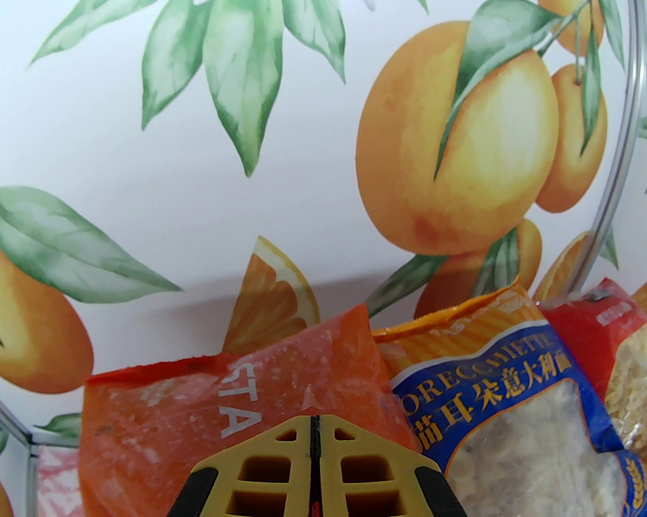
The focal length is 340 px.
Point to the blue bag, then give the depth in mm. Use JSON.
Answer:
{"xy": [510, 418], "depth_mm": 134}

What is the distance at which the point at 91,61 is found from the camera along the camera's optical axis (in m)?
0.191

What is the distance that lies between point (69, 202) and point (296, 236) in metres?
0.234

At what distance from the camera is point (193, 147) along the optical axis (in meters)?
0.265

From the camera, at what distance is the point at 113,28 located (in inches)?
7.14

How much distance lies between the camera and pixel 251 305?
1.247 ft

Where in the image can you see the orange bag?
(201,404)

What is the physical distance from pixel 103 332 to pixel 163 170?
0.719 ft

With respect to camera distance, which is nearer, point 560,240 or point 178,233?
point 178,233

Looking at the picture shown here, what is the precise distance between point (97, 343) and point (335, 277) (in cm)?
30.9

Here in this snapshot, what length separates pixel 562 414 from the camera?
13.6cm

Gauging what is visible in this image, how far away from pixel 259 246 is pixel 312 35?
208 millimetres

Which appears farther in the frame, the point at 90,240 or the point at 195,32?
the point at 90,240

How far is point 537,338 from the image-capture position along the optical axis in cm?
17.6

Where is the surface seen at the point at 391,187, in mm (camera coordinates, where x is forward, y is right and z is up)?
(341, 80, 75)

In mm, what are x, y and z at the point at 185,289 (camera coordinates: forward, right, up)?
(343, -136, -30)

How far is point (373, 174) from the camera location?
326mm

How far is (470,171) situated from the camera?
0.353 m

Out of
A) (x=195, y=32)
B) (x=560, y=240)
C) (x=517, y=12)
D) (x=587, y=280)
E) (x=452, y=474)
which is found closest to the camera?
(x=452, y=474)
